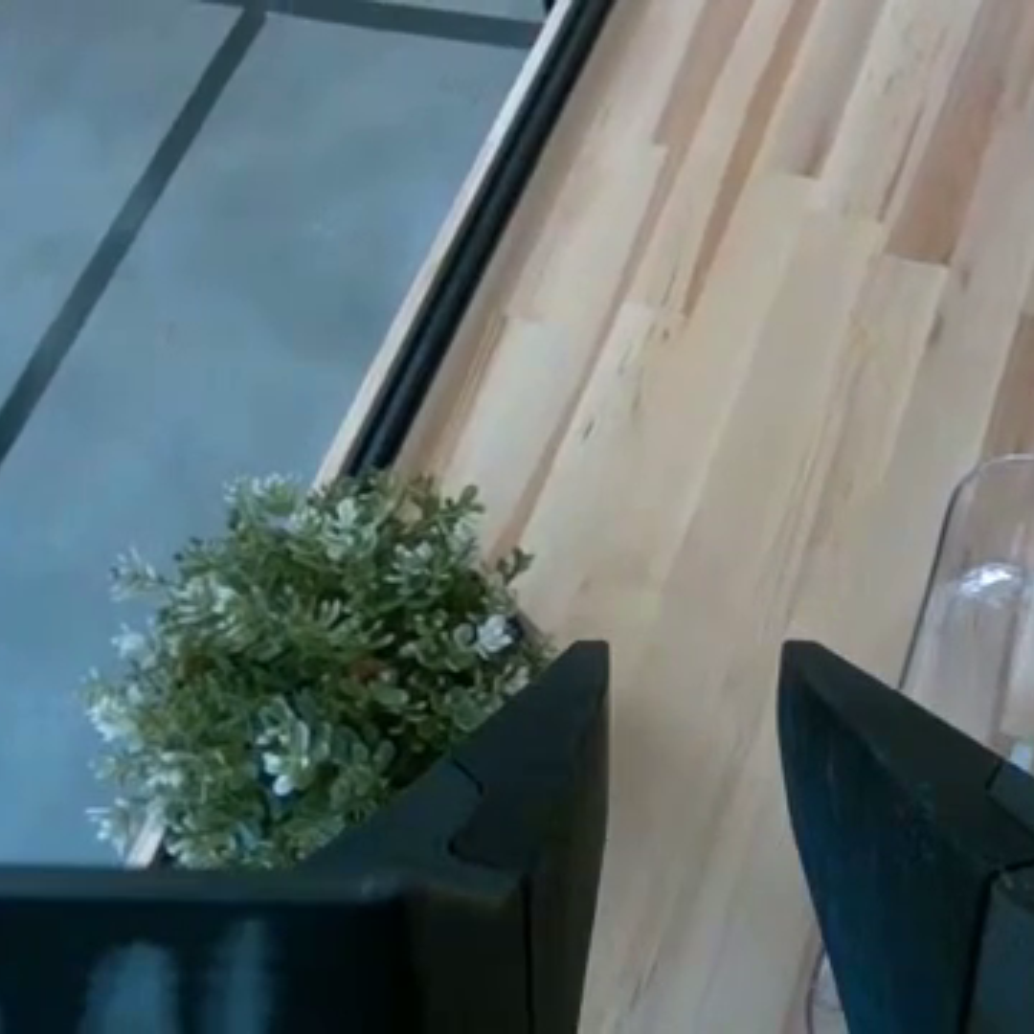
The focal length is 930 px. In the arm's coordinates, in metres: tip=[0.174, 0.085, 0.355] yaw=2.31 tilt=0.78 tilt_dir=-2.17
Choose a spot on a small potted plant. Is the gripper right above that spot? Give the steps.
Small potted plant: pixel (331, 650)
Where the gripper would land: (813, 862)
Offset right in the picture ≈ -0.139 m
Offset up in the picture ≈ 0.054 m
Picture right, in the arm's axes = (cos(yaw), sin(yaw)) = (cos(2.31), sin(2.31)) = (-0.674, 0.739)
Picture up, in the arm's axes = (-sin(yaw), cos(yaw)) = (-0.739, -0.674)
Move = offset right · picture right + offset up · picture up = -0.139 · (-0.674, 0.739) + 0.054 · (-0.739, -0.674) = (0.054, -0.139) m
Goal = tip + move = (0.174, 0.085) + (0.054, -0.139) = (0.228, -0.054) m
Length of the move = √(0.054² + (-0.139)²) = 0.149 m
Lined up (within 0.02 m)? 0.149 ≥ 0.02, so no
